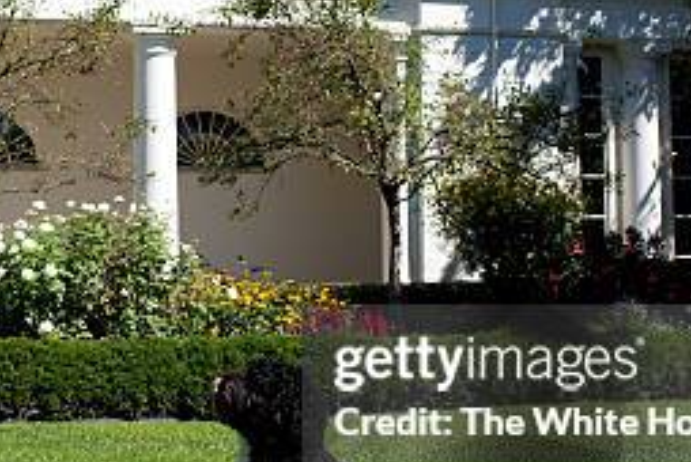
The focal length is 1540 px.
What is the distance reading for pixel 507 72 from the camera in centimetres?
2061

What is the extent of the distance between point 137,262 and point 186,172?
8.68m

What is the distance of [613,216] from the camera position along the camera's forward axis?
21.2m

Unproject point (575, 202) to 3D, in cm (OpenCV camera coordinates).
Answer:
(260, -33, 1809)

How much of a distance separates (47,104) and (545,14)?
24.7 feet

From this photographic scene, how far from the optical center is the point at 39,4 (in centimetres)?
1755

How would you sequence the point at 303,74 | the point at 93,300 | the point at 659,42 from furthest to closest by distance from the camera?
the point at 659,42 > the point at 303,74 > the point at 93,300

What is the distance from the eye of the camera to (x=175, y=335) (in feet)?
47.2

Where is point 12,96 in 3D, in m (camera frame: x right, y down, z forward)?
(-3.51, -1.42, 15.98)

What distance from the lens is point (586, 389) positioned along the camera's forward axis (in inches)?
572

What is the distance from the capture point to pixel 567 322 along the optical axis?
17.5m

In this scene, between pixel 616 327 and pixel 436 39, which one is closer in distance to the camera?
pixel 616 327

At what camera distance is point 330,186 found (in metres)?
24.2

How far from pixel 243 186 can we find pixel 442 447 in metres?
13.1

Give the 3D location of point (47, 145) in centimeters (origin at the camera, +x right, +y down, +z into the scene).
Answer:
(-429, -124, 2194)

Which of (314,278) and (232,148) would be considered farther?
(314,278)

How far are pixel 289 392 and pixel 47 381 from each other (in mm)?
8646

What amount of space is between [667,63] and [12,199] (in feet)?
30.6

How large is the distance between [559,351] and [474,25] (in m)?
6.20

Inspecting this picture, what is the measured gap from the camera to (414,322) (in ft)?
57.0

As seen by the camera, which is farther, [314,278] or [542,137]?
[314,278]

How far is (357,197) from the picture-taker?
79.8 feet

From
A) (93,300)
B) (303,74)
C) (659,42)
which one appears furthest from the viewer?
(659,42)
